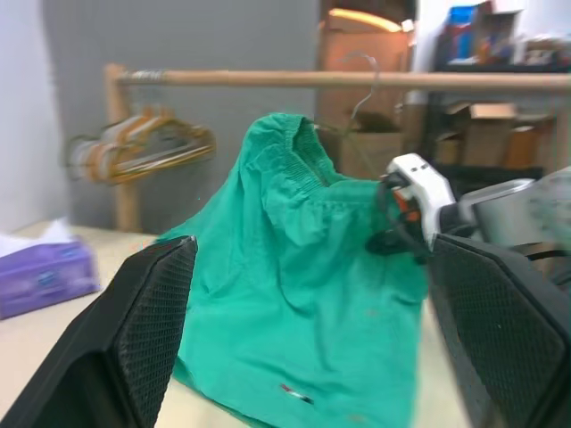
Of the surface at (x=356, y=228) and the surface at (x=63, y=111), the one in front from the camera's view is the surface at (x=356, y=228).
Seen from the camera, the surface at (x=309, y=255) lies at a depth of 43.0 centimetres.
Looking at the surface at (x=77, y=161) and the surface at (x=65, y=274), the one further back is the surface at (x=77, y=161).
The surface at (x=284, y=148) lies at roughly 43.1 centimetres from the camera.
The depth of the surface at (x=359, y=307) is 40.9 centimetres.
